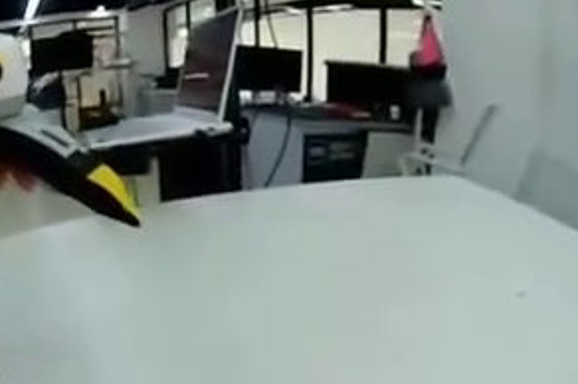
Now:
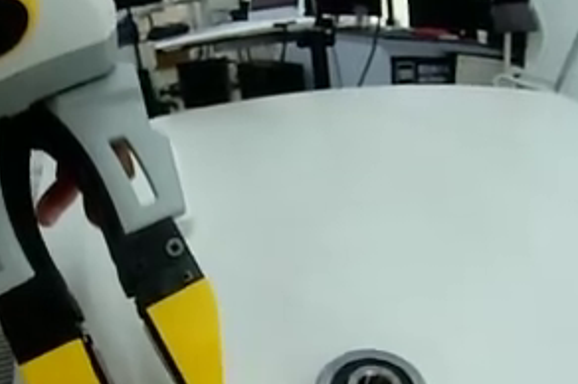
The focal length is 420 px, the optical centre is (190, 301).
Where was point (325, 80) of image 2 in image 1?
[237, 173]
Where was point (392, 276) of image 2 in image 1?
[269, 376]
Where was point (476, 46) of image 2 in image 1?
[387, 122]
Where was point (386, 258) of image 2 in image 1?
[266, 362]
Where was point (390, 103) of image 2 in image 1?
[293, 204]
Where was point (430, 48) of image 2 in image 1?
[343, 126]
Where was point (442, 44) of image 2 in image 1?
[354, 122]
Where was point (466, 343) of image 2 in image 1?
out of view
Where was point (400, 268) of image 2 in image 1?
[275, 370]
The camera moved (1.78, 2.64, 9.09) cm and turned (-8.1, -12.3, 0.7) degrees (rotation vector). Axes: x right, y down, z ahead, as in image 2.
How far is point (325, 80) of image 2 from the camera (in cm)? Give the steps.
Same point in image 1: (237, 173)
Lens distortion: too large to triangulate
Depth by eye ≈ 65.8 cm
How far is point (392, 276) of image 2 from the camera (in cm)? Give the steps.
Same point in image 1: (269, 376)
Lens distortion: too large to triangulate
Depth by eye ≈ 20.6 cm
